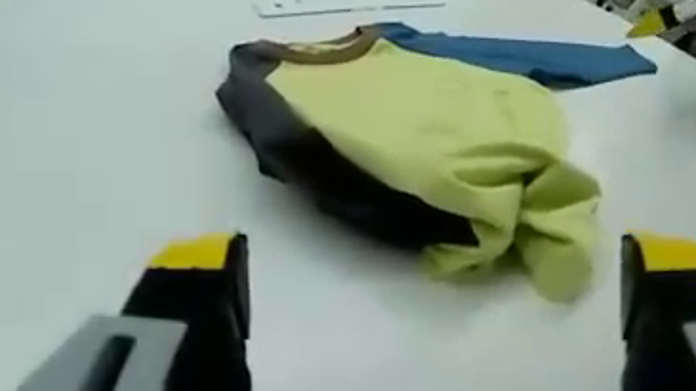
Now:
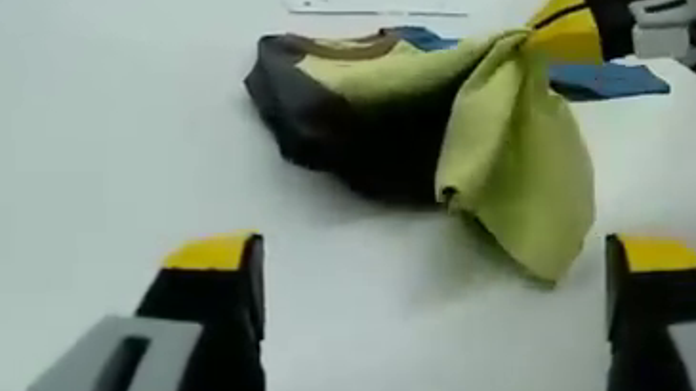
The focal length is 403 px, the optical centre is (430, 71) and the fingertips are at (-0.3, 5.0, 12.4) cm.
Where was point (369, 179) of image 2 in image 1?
[355, 186]
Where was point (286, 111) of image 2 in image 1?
[262, 121]
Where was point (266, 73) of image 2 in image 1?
[239, 84]
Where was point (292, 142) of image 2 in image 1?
[270, 151]
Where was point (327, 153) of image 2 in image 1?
[307, 161]
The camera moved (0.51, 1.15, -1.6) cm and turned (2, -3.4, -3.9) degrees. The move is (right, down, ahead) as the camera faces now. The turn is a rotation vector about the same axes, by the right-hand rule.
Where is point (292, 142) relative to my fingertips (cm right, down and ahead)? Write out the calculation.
Same point in image 1: (270, 151)
Lens distortion: too large to triangulate
Depth ≈ 25.7 cm
Right of the camera ≈ -9.3 cm
Down from the camera ≈ 4.8 cm
From the fingertips = (right, down, depth) - fingertips = (-9.3, 4.8, 25.7) - (-0.3, 5.0, 12.4) = (-9.0, -0.2, 13.3) cm
Would the fingertips close on that exact spot? no
